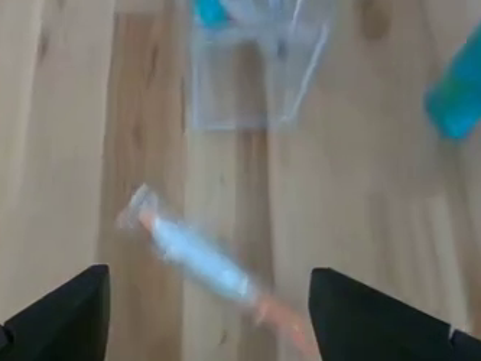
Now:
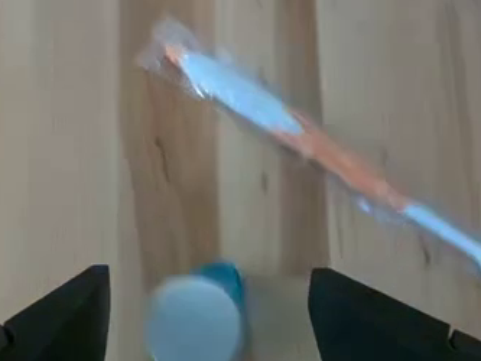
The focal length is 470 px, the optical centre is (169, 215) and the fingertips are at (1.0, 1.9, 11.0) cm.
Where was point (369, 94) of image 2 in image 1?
[314, 265]
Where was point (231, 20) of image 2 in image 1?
[199, 193]
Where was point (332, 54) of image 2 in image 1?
[284, 227]
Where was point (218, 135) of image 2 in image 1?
[184, 297]
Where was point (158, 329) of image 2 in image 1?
out of view
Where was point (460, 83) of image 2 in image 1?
[389, 259]
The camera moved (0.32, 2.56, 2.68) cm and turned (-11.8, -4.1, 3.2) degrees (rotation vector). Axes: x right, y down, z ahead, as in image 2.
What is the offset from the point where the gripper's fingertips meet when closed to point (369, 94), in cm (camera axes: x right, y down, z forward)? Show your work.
Match in image 1: (314, 265)
Lens distortion: small
Without the rotation = (314, 265) rotated by (11.8, 4.1, -3.2) degrees = (352, 159)
Shift in y = 159 − 94 = 65 px
Pixels from centre = 159 − 215 = -56 px
Depth = (focal length × move down − pixels from centre × move ahead) ÷ shift = (470 × 2.56 − (-56) × 2.68) ÷ 65 = (1203.2 − (-150.08)) ÷ 65 = 1353.28 ÷ 65 = 20.8 cm
Right of the camera = (x − centre x) × depth ÷ focal length = (369 − 169) × 20.8 ÷ 470 = 8.9 cm
Down from the camera = (y − centre y) × depth ÷ focal length = (94 − 215) × 20.8 ÷ 470 = -5.4 cm
From the fingertips = (right, down, depth) − fingertips = (8.9, -5.4, 20.8) − (1.0, 1.9, 11.0) = (7.9, -7.3, 9.8) cm
Between the fingers? no
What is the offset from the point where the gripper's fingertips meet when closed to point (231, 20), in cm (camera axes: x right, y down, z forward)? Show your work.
Match in image 1: (199, 193)
Lens distortion: small
Without the rotation = (199, 193) rotated by (11.8, 4.1, -3.2) degrees = (230, 90)
Shift in y = 90 − 20 = 70 px
Pixels from centre = 90 − 215 = -125 px
Depth = (focal length × move down − pixels from centre × move ahead) ÷ shift = (470 × 2.56 − (-125) × 2.68) ÷ 70 = (1203.2 − (-335)) ÷ 70 = 1538.2 ÷ 70 = 22.0 cm
Right of the camera = (x − centre x) × depth ÷ focal length = (231 − 169) × 22.0 ÷ 470 = 2.9 cm
Down from the camera = (y − centre y) × depth ÷ focal length = (20 − 215) × 22.0 ÷ 470 = -9.1 cm
From the fingertips = (right, down, depth) − fingertips = (2.9, -9.1, 22.0) − (1.0, 1.9, 11.0) = (1.9, -11.0, 11.0) cm
Between the fingers? no
